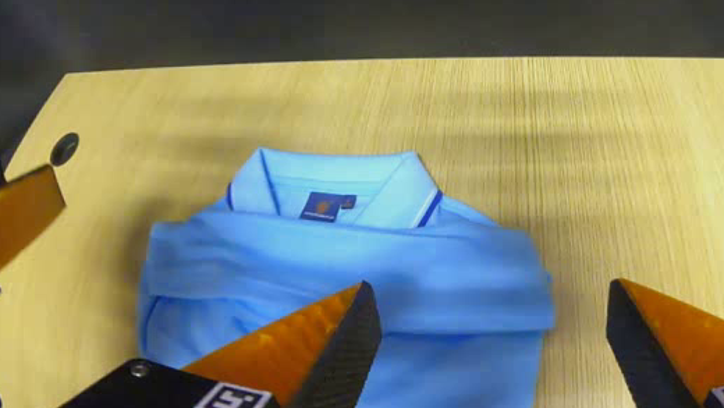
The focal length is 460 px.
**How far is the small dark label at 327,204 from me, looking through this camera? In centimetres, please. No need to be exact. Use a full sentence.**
In camera coordinates, the small dark label at 327,204 has a depth of 34 centimetres.

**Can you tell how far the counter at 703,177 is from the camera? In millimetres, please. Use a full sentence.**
The distance between the lens and the counter at 703,177 is 255 millimetres.

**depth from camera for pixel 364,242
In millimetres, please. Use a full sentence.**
The z-distance from the camera to pixel 364,242 is 304 millimetres.

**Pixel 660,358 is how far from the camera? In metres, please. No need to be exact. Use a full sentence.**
From the viewpoint of this photo, pixel 660,358 is 0.09 metres away.

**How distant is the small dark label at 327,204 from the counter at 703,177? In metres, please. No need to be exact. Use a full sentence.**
A string stretched from the counter at 703,177 to the small dark label at 327,204 would measure 0.28 metres.

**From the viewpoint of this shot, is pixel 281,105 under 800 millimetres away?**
yes

